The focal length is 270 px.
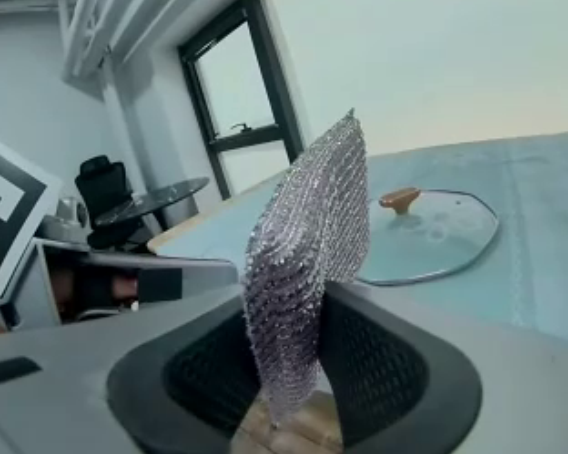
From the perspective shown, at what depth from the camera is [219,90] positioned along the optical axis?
192.9 centimetres

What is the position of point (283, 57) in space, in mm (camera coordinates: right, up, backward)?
(-13, 1002, -1427)

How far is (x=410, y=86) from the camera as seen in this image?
107.9 cm

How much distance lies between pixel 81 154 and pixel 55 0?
4.999 ft

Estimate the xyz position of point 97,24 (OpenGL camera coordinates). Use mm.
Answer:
(-1421, 1376, -1428)

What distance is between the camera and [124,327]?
0.074 meters

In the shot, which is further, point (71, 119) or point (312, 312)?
point (71, 119)

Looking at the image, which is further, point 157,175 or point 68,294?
point 157,175

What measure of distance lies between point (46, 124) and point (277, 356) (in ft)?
10.232

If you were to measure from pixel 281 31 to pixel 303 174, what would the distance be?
5.521 ft

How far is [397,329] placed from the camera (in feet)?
0.241

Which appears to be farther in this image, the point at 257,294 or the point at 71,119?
the point at 71,119

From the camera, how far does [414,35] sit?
36.96 inches

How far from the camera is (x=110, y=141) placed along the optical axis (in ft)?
8.076

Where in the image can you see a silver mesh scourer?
(308,223)

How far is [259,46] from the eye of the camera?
139.2 centimetres

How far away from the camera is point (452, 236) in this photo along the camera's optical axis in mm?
404

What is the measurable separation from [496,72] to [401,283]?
1073 mm
